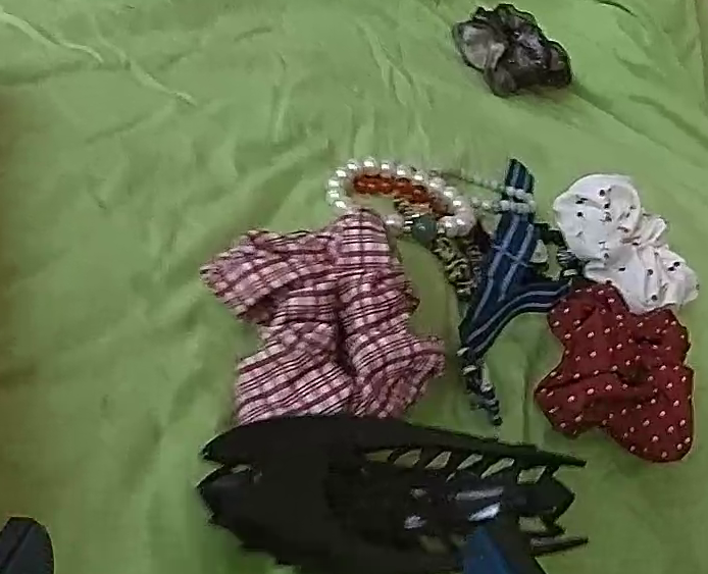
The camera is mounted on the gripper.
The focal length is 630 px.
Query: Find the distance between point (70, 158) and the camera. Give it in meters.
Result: 0.242 meters
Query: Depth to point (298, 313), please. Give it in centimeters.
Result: 19.5 centimeters
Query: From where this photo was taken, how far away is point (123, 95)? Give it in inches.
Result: 11.2 inches
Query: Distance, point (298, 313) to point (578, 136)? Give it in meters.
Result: 0.357 meters
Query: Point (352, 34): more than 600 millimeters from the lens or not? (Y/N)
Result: N
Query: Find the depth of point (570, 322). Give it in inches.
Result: 10.0 inches
